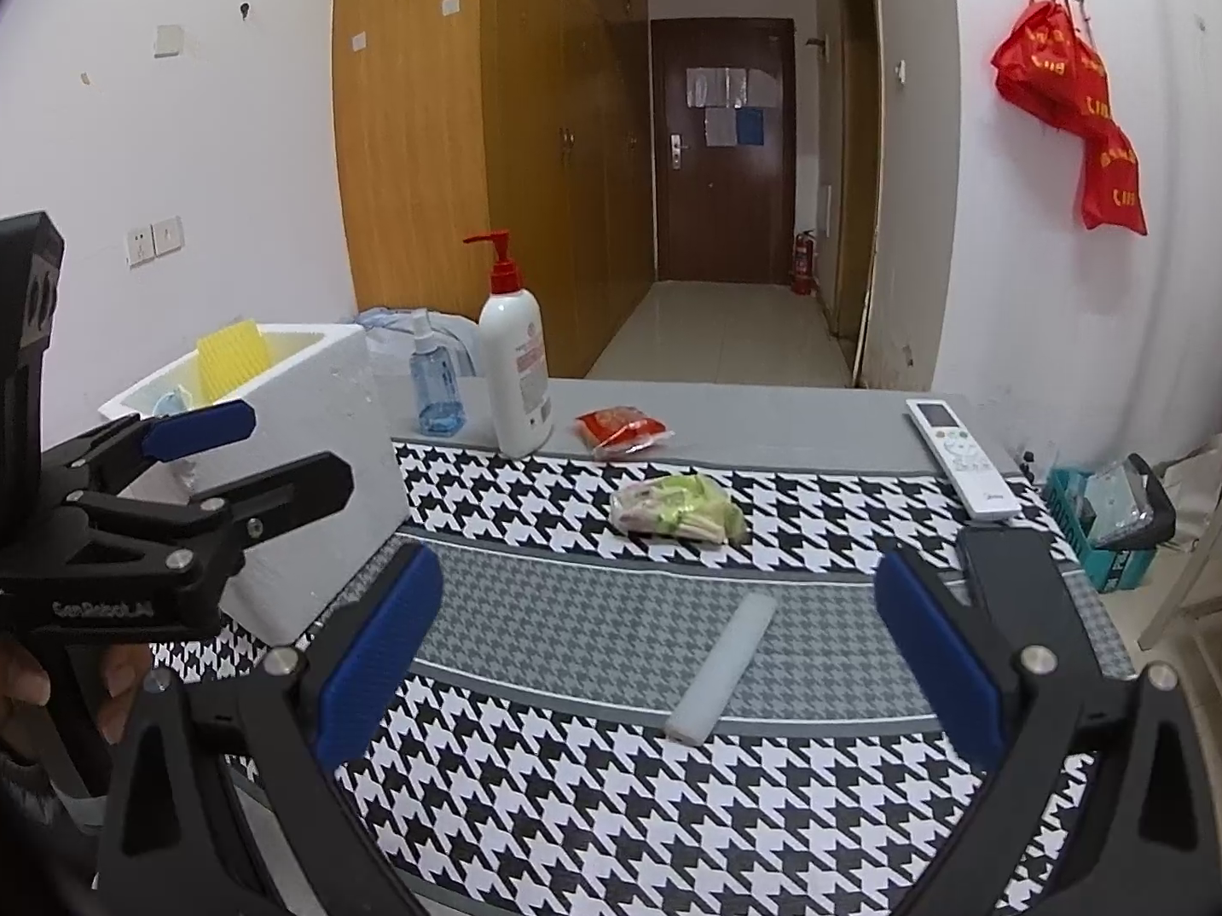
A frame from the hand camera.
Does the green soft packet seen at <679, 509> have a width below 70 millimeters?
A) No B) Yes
B) Yes
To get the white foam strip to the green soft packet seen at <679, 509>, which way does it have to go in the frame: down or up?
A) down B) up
B) up
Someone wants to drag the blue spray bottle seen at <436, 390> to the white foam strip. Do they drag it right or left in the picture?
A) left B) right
B) right
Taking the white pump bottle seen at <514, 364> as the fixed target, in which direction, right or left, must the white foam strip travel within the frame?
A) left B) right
A) left
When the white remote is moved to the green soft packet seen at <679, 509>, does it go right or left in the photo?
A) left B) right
A) left
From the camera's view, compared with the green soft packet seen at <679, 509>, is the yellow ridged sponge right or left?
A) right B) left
B) left
